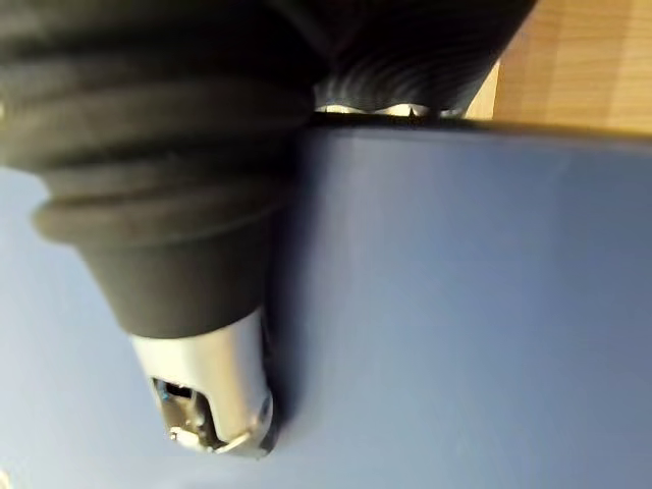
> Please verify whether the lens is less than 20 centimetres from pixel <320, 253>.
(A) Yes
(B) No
A
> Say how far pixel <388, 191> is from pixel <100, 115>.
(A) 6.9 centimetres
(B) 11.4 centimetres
A
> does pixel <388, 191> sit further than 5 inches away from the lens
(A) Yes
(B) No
B
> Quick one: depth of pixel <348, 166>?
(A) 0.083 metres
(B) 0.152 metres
A
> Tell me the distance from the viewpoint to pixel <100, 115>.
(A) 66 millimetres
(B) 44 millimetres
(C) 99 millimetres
A
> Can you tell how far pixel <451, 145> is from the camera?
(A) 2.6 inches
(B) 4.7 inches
A
